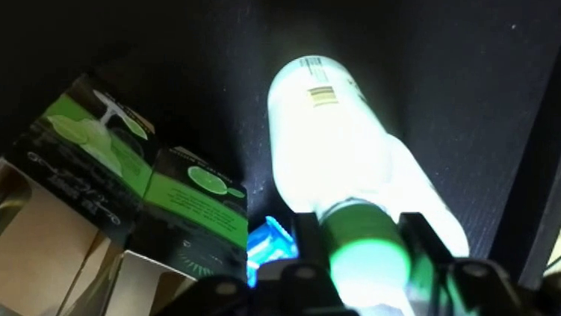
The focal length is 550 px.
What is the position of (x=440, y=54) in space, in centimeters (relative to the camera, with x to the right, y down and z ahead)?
(8.6, -5.5, 30.1)

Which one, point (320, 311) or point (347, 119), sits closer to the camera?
point (320, 311)

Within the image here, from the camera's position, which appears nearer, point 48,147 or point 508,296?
point 508,296

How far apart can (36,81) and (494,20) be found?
245mm

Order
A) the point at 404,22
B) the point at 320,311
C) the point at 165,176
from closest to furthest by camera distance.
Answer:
the point at 320,311 → the point at 165,176 → the point at 404,22

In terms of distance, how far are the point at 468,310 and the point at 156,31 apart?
22.6 centimetres

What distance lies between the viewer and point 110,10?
28.2cm

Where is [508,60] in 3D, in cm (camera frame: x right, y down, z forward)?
(12.3, -5.2, 30.5)

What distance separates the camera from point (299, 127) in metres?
0.22

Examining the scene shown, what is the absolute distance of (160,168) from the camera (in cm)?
27.8

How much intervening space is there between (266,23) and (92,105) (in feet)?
0.32

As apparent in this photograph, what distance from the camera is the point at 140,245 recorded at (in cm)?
21.5

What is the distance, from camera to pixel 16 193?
0.830ft

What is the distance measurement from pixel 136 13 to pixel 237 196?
111 mm

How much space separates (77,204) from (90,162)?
0.103ft

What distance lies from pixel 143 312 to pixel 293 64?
13.9 centimetres

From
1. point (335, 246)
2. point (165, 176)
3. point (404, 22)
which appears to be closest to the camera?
point (335, 246)

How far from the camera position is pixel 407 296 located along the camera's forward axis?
160mm

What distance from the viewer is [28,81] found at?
0.29 metres

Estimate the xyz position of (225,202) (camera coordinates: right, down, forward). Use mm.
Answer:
(-30, 24, 290)

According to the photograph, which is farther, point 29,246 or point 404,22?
point 404,22

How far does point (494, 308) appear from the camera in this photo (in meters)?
0.10

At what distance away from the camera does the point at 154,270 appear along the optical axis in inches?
8.31
